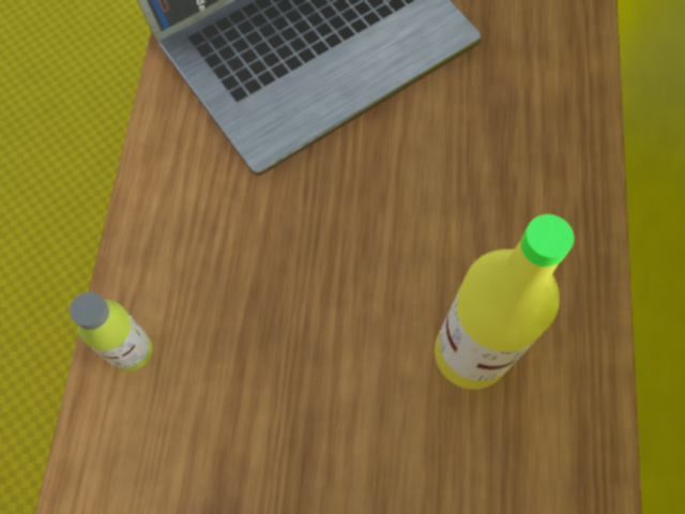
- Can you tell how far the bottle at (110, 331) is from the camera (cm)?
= 64.7
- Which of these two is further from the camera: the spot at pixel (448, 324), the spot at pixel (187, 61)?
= spot at pixel (187, 61)
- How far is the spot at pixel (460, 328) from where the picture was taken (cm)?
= 61.4
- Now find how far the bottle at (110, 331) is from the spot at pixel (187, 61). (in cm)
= 37.2
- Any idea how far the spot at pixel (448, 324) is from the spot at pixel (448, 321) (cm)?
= 0.3
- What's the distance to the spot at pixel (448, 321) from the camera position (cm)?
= 65.6
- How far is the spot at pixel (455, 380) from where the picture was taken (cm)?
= 73.0
